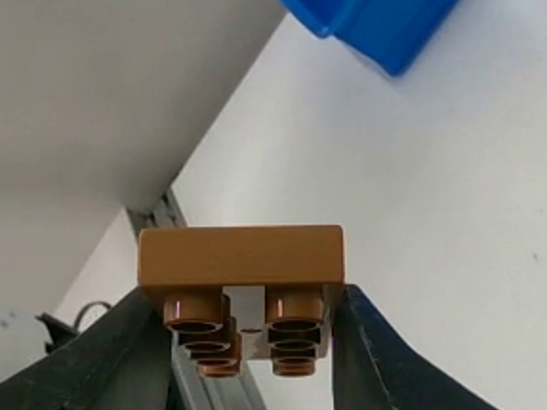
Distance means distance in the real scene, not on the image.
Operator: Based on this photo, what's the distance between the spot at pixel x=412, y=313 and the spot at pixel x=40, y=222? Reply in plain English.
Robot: The 3D distance between the spot at pixel x=412, y=313 and the spot at pixel x=40, y=222 comes to 52.7 centimeters.
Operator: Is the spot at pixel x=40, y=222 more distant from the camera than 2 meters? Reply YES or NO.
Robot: NO
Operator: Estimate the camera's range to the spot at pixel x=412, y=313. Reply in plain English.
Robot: The range from the camera to the spot at pixel x=412, y=313 is 51.9 centimeters.
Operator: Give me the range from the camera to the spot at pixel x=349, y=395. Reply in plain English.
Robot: The spot at pixel x=349, y=395 lies at roughly 10.7 centimeters from the camera.
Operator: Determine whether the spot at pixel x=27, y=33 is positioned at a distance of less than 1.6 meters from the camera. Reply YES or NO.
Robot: YES
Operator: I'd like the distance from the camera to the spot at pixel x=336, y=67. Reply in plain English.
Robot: The spot at pixel x=336, y=67 lies at roughly 68.9 centimeters from the camera.
